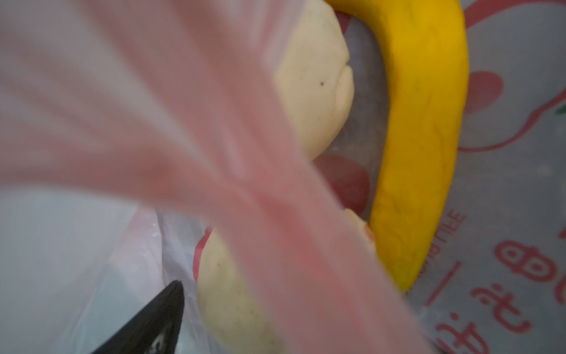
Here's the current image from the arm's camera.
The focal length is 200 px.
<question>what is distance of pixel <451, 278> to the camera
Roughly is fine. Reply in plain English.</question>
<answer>Approximately 10 cm.</answer>
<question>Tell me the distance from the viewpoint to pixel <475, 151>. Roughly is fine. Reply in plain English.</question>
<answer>Around 9 cm.</answer>
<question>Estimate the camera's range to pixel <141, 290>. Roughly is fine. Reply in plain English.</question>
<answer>Close to 18 cm.</answer>
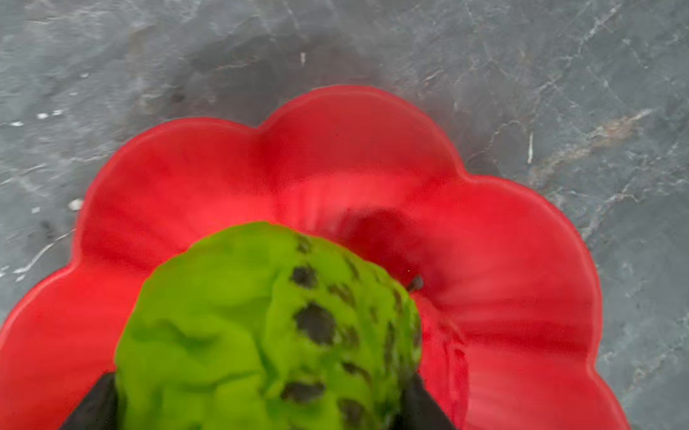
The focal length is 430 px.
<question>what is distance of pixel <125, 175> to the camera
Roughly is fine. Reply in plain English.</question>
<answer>Approximately 16 cm.</answer>
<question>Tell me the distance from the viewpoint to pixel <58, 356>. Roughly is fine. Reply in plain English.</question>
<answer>Around 17 cm.</answer>
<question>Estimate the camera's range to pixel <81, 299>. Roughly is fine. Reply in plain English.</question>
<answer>Close to 17 cm.</answer>
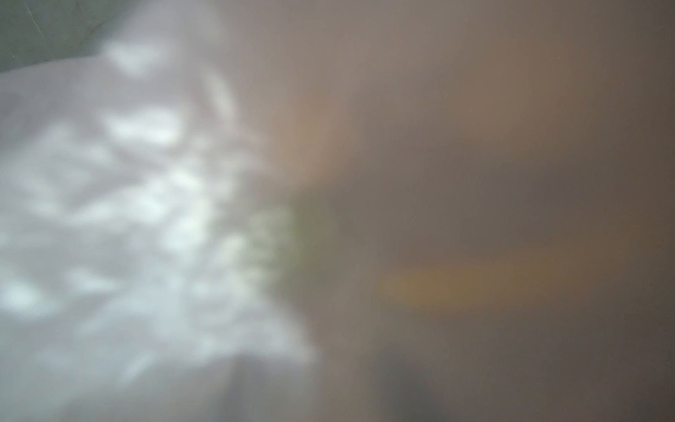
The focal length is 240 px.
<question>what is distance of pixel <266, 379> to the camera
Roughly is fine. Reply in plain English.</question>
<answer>Approximately 6 cm.</answer>
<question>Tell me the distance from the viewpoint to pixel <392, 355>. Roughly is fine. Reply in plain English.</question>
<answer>Around 8 cm.</answer>
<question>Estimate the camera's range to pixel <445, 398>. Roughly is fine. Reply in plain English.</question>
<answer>Close to 6 cm.</answer>
